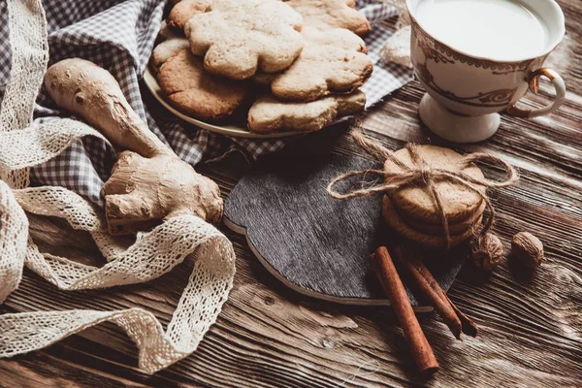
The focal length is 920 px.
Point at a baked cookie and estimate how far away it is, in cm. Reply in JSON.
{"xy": [302, 113], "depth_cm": 60.5}
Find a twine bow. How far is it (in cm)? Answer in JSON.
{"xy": [426, 177], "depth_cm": 55.9}
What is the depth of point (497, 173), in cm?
63.8
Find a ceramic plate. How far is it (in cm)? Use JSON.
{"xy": [217, 128], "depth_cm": 61.4}
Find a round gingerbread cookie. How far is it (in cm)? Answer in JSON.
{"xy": [446, 190], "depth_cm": 55.9}
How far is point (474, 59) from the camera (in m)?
0.585
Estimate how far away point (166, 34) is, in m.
0.672
